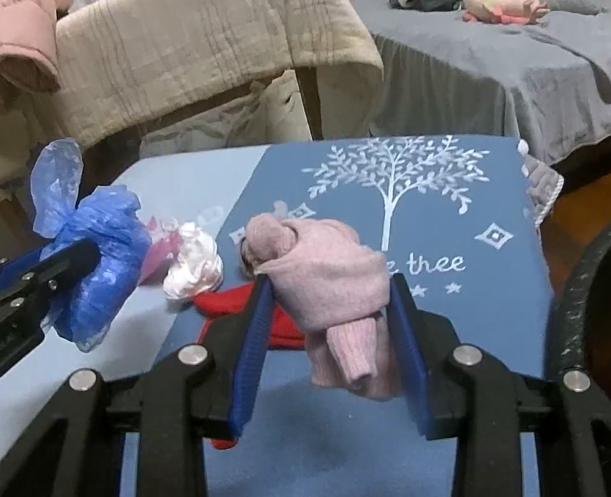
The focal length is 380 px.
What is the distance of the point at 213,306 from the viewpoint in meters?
0.291

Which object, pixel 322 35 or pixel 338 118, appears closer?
pixel 322 35

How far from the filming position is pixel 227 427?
0.069m

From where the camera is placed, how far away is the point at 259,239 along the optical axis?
0.126 meters

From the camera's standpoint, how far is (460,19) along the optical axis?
104.7 centimetres

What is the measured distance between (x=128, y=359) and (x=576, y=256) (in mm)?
1002

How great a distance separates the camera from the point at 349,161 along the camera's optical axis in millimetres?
426

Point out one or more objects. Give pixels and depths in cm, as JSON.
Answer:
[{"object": "rolled pink knit sock", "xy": [322, 282], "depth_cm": 11.3}]

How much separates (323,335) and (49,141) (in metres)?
0.822

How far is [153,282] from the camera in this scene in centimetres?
35.2

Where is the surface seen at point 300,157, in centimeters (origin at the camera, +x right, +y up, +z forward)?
(-0.7, 11.3, 45.9)

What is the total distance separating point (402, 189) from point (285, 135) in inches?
53.98

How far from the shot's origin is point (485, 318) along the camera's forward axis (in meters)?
0.241

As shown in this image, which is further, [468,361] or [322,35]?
[322,35]

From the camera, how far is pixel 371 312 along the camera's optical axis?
0.111 metres

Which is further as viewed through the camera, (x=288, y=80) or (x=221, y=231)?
(x=288, y=80)

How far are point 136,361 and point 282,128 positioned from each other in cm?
157.7

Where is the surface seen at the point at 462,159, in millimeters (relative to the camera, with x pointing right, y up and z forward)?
(173, 95, 378)
